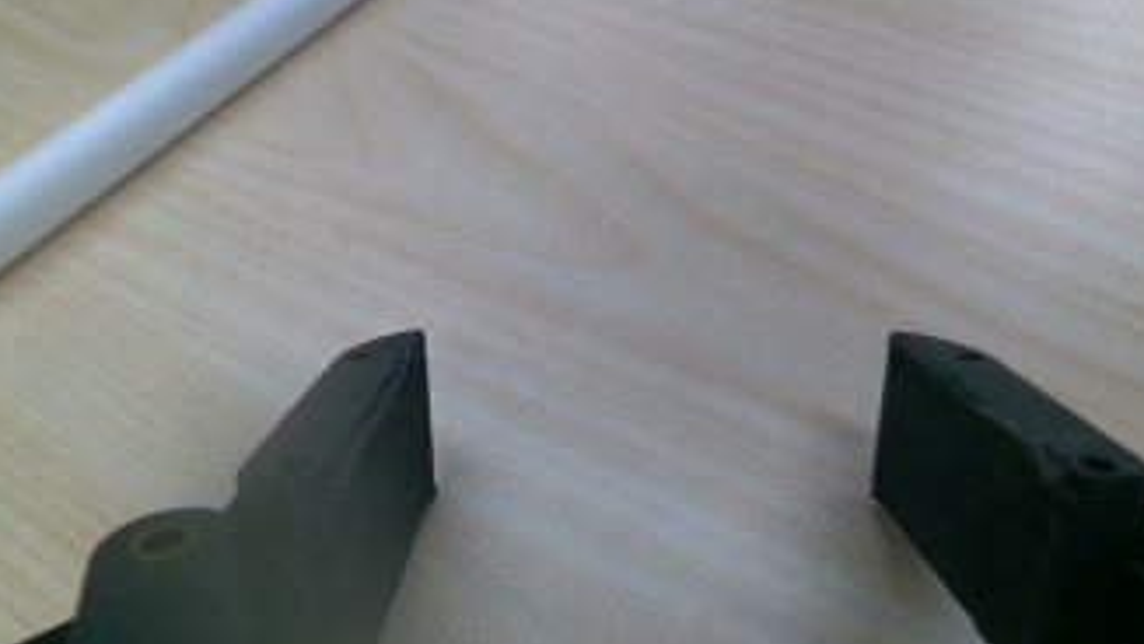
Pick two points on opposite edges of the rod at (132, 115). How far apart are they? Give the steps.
Actual size ≈ 1.3 cm
Endpoints: (115, 91), (159, 151)
Size in the image = √((159 - 115)² + (151 - 91)²) = 74 px
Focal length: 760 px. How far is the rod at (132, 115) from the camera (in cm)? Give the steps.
Depth = focal length · actual size / size in the image = 760 · 1.3 / 74 = 13.4 cm
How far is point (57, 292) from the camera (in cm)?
12.8
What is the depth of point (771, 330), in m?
0.12
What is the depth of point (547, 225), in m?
0.14
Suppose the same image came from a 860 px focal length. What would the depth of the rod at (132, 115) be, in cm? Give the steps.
Depth = focal length · actual size / size in the image = 860 · 1.3 / 74 = 15.1 cm
